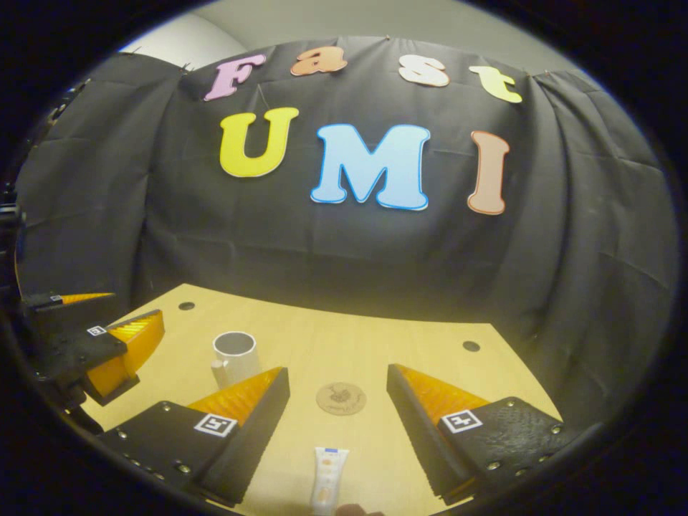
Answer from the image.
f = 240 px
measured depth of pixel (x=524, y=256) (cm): 60.1
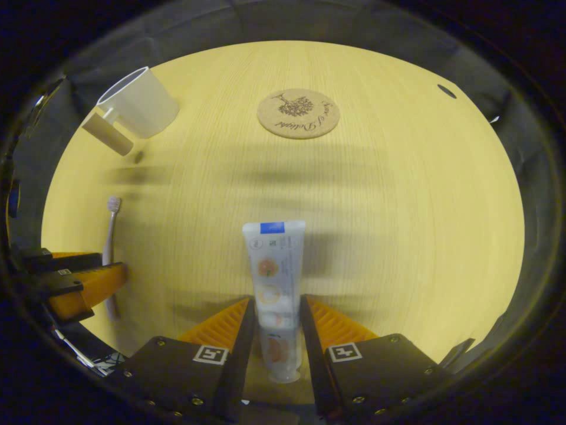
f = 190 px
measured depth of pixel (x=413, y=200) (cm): 15.0
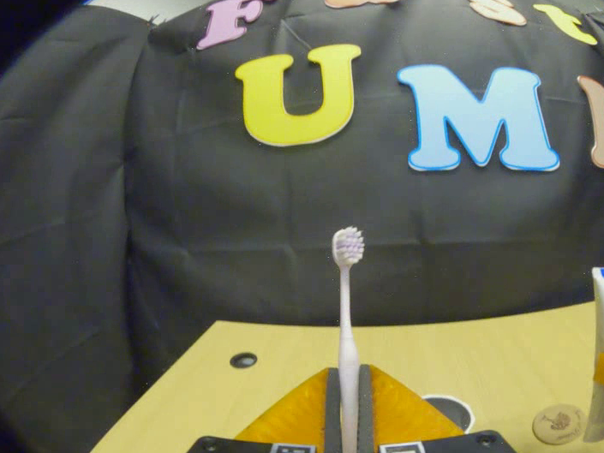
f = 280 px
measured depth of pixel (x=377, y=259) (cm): 63.7
